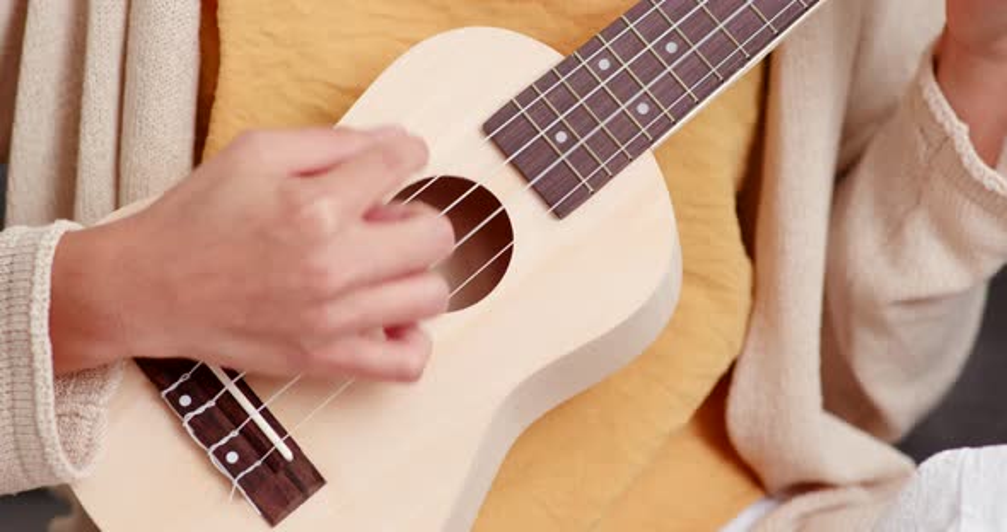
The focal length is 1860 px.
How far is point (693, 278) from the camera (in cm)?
77.0
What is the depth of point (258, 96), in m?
0.753
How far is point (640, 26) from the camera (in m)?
0.707
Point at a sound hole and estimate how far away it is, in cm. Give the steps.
Pixel: (480, 241)
Edges: (449, 178), (488, 294)
Span in pixels = √((488 - 449)² + (294 - 178)²) = 122 px
Actual span ≈ 4.7 cm
Distance from the camera = focal length × actual span / span in pixels = 1860 × 4.7 / 122 = 71.7 cm
